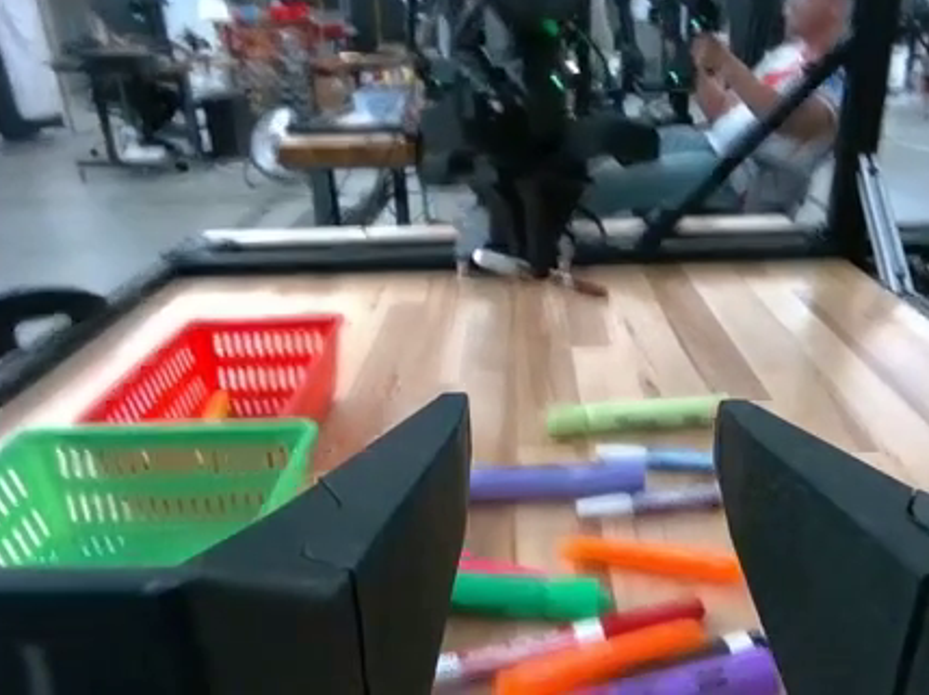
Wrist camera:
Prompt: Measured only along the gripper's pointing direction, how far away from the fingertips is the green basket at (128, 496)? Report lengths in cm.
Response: about 21 cm

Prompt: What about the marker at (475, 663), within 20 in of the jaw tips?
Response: yes

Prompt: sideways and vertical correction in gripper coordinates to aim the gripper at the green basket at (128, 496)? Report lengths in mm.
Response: left 225 mm, down 157 mm

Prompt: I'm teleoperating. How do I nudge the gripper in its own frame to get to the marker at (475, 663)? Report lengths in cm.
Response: left 4 cm, down 17 cm, forward 12 cm

